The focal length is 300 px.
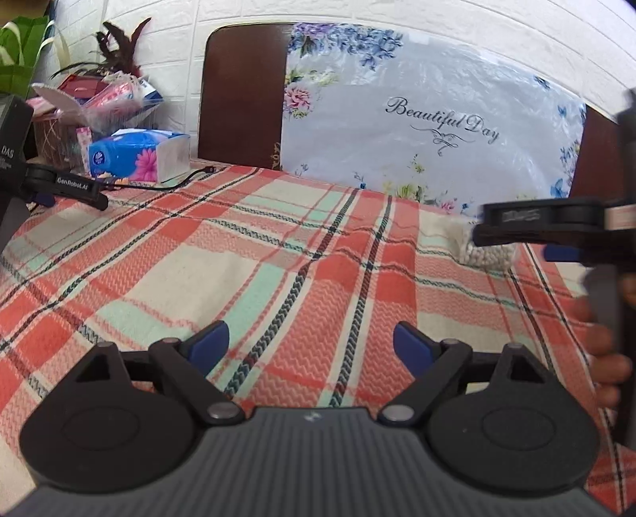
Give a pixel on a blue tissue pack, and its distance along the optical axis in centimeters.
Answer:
(135, 155), 31.7 centimeters

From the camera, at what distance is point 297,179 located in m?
0.410

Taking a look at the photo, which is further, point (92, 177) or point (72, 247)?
point (92, 177)

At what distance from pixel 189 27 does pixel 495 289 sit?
61.2 centimetres

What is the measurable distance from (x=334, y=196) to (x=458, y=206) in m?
0.192

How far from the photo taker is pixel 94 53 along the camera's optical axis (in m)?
0.396

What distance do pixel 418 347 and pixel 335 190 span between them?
30.2 cm

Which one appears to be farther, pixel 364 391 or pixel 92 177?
pixel 92 177

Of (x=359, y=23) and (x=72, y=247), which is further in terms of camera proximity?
(x=359, y=23)

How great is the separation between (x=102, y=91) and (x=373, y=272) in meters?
0.483

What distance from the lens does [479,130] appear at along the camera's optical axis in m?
0.336

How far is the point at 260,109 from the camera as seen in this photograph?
41.7 cm

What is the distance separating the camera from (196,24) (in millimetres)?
385

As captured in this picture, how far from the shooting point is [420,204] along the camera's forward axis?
1.256 feet

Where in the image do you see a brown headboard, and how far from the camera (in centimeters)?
[243,95], 41.5 centimeters

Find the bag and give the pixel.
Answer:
(487,250)

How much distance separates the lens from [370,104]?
36.8 centimetres

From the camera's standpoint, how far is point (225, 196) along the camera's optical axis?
322 millimetres

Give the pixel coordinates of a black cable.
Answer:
[209, 170]

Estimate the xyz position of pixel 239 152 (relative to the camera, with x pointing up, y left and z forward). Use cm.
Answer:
(17.3, 11.7, 46.2)

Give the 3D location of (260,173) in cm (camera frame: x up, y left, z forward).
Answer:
(11.8, 7.0, 41.1)
